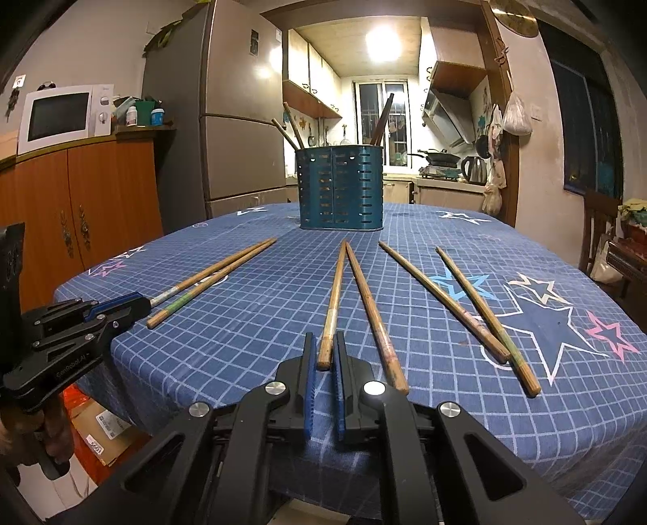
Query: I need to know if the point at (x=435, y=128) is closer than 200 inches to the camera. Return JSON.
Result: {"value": true}
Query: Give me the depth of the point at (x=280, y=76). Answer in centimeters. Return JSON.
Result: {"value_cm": 103.7}
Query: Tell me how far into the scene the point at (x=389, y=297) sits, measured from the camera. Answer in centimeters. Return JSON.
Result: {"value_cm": 18.7}
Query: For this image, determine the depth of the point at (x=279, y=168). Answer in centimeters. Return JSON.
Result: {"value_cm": 122.5}
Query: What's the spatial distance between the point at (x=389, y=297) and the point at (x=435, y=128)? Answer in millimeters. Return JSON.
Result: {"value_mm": 3371}
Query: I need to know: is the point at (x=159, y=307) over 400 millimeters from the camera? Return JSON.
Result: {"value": false}
